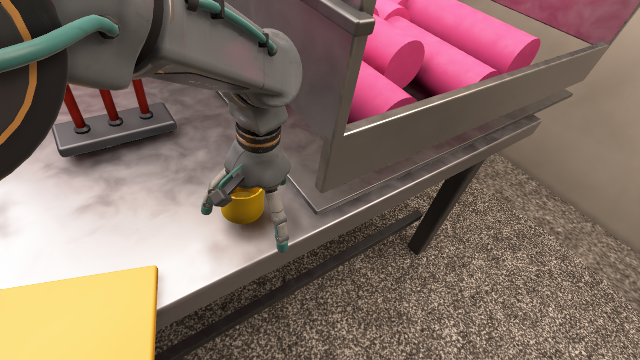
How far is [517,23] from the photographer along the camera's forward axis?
191.6 cm

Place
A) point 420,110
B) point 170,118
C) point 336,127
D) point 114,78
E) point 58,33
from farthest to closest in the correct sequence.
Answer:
point 170,118
point 420,110
point 336,127
point 114,78
point 58,33

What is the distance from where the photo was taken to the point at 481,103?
754 mm

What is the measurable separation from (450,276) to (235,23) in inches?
61.19

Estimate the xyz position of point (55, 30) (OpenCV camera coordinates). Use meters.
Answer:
(-0.090, -0.051, 0.115)

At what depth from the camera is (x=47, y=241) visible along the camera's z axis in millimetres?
539

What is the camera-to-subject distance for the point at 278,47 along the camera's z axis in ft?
1.154

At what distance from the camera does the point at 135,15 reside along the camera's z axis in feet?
0.537

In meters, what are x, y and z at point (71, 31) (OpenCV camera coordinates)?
(-0.089, -0.053, 0.120)

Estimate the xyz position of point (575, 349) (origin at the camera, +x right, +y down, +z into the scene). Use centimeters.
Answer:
(105.0, 69.7, 138.2)

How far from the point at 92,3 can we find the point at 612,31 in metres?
1.367

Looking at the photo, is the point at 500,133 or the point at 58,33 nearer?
the point at 58,33

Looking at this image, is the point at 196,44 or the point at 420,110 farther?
the point at 420,110

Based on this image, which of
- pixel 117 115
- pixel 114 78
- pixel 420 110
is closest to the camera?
pixel 114 78

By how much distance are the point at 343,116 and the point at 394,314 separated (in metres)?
1.128

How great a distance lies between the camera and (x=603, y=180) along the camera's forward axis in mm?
1828

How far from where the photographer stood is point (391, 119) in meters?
0.577

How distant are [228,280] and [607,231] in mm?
2226

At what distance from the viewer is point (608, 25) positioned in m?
1.021

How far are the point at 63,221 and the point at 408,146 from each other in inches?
25.12

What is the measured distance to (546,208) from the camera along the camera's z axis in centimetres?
195.7

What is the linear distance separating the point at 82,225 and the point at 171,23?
0.523 m

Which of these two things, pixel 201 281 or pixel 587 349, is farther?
pixel 587 349
